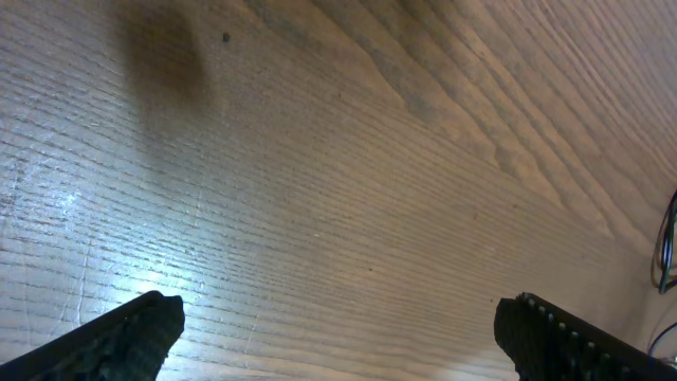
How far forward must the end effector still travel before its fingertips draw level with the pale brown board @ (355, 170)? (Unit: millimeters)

Approximately 103mm.

